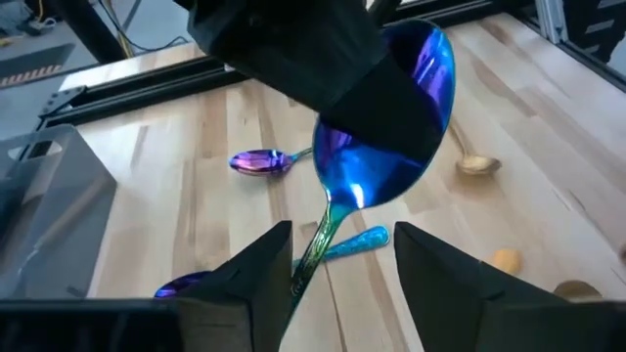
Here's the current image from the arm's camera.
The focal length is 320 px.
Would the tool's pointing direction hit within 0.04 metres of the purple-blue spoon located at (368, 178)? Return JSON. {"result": true}
